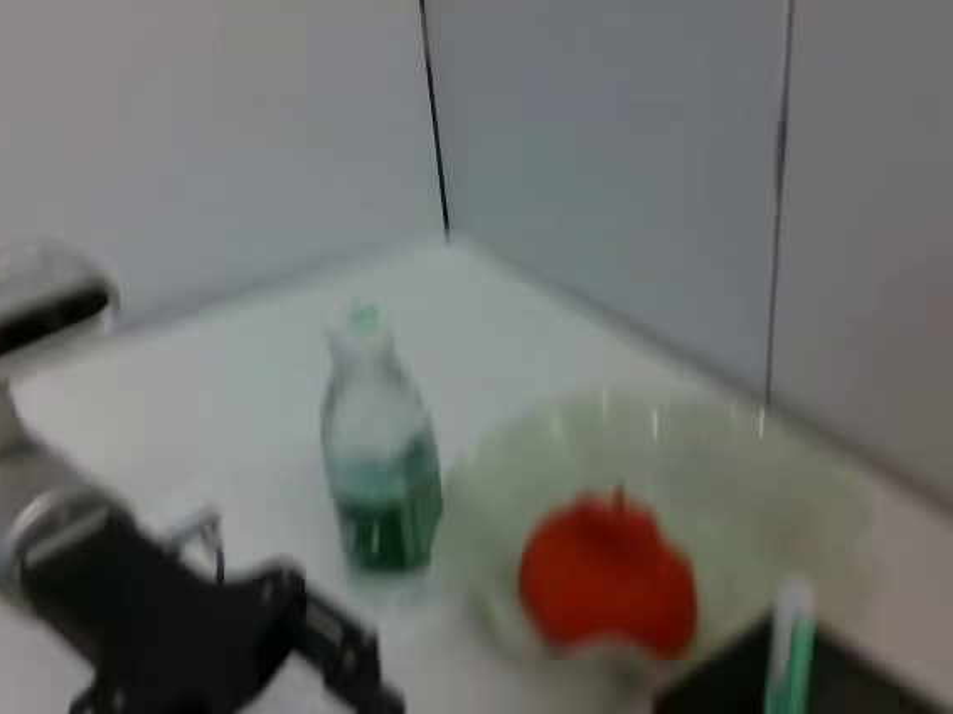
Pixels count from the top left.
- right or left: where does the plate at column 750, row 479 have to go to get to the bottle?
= left
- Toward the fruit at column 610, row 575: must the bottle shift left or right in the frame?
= right
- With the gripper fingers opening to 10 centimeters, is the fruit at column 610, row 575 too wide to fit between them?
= no
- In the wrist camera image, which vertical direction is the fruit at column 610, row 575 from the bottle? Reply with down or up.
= down
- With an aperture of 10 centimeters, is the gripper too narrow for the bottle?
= no
